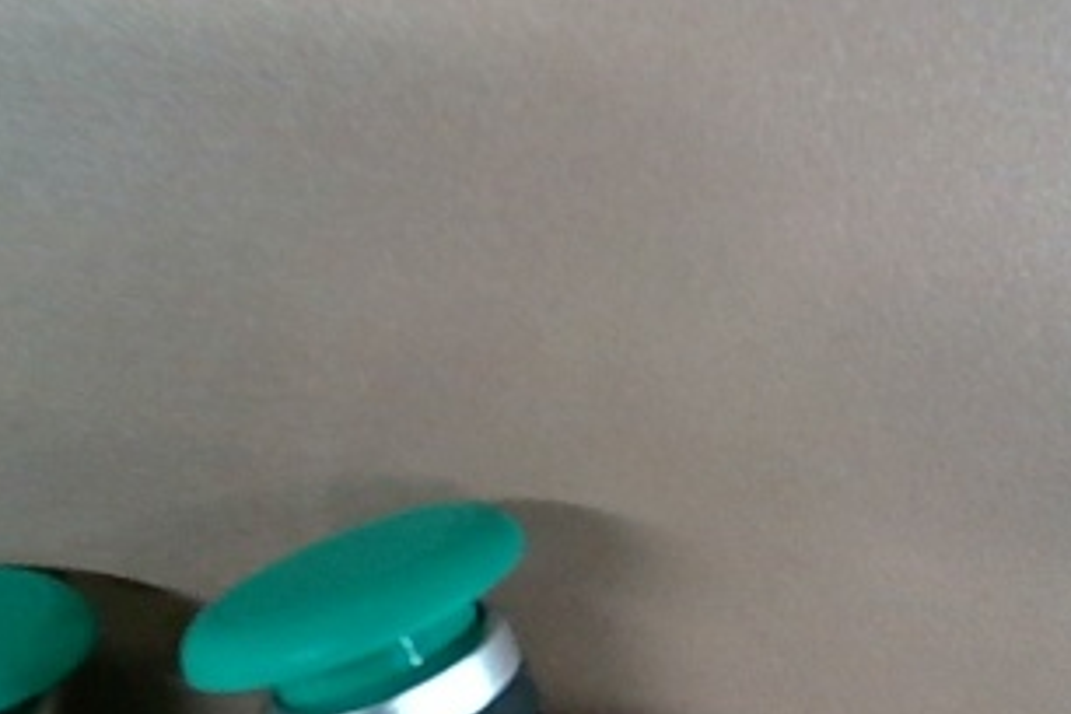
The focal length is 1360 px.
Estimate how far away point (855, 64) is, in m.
0.151
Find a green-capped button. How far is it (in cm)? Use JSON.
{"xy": [369, 610], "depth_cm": 14.0}
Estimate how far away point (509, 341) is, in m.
0.160
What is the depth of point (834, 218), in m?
0.155
